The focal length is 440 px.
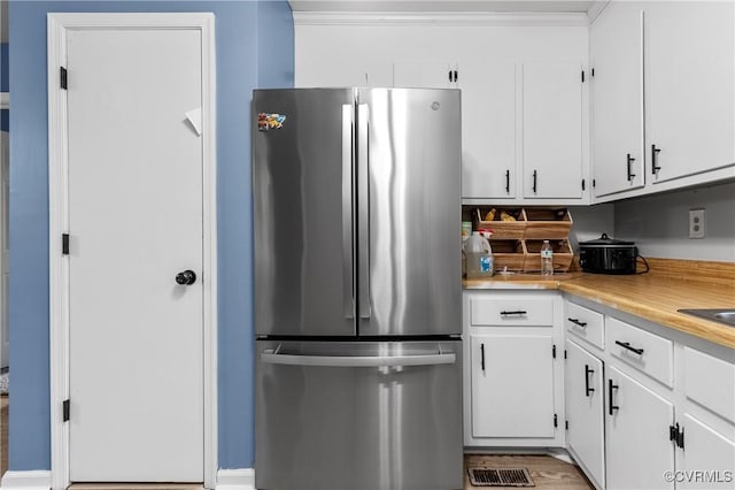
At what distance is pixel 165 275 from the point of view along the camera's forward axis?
73.8 inches

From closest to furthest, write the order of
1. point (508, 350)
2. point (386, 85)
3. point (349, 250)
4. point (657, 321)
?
point (657, 321) → point (349, 250) → point (508, 350) → point (386, 85)

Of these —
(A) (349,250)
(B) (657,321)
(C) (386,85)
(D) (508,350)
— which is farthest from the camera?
(C) (386,85)

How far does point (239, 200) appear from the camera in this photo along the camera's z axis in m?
1.88

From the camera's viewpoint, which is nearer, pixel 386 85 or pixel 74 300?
pixel 74 300

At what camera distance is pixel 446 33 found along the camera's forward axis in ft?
8.16

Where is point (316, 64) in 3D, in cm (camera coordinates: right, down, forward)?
(-29, -103, 250)

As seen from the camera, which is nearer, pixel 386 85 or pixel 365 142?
pixel 365 142

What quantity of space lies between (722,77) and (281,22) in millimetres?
1897

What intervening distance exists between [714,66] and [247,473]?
7.66 ft

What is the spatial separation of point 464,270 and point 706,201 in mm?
1125

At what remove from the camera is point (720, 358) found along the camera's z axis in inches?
40.3

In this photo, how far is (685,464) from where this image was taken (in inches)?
45.7

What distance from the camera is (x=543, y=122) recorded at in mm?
2445

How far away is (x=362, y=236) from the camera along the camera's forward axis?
1766 millimetres

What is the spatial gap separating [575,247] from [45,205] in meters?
2.79

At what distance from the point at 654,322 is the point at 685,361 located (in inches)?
6.2

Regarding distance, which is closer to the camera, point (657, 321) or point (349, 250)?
point (657, 321)

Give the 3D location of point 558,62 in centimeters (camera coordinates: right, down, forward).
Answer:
(107, -102, 245)

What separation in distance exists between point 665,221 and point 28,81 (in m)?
3.05

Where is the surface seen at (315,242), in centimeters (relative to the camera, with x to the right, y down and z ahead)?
(-21, -1, 178)

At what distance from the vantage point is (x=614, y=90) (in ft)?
7.00

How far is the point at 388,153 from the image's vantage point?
1.78 meters
